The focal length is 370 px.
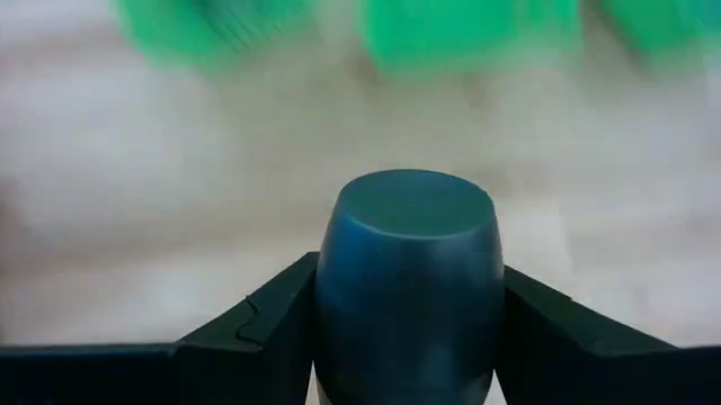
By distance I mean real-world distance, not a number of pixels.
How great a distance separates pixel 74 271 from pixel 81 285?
0.011 m

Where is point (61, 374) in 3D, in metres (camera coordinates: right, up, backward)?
(-0.030, -0.017, -0.035)

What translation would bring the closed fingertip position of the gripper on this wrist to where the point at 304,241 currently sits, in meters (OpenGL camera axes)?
(-0.051, -0.006, -0.147)

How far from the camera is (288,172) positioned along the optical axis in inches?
10.08

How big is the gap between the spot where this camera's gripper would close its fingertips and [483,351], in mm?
36

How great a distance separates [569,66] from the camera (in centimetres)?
25.6

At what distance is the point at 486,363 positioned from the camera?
82mm

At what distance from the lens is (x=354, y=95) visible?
0.256 meters

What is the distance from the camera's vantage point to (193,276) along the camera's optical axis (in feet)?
0.841

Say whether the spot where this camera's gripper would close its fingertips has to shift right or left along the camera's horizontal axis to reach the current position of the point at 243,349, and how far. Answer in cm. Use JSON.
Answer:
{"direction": "left", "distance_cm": 2.8}

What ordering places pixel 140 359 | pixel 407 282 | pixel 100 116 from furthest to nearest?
pixel 100 116
pixel 407 282
pixel 140 359

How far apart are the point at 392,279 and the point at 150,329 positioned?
253mm

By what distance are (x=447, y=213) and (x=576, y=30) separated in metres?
0.254

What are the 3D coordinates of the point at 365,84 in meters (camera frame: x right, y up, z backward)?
(0.001, 0.085, -0.256)

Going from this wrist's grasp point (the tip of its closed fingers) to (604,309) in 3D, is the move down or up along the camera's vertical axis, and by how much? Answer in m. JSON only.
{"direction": "down", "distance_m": 0.055}

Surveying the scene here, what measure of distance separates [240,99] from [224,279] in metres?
0.127

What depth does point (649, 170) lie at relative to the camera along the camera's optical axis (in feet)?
0.840

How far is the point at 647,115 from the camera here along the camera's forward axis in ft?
0.840

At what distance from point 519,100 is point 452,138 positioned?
0.055 metres

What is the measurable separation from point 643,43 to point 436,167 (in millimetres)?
171

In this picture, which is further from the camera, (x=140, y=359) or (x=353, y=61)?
(x=353, y=61)

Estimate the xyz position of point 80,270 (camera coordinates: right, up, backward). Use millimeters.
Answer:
(-201, -46, -256)

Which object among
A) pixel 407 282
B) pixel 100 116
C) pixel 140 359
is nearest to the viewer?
pixel 140 359

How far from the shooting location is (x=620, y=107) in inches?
10.08

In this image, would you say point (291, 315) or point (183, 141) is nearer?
point (291, 315)

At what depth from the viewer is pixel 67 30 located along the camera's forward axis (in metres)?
0.255

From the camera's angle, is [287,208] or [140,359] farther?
[287,208]
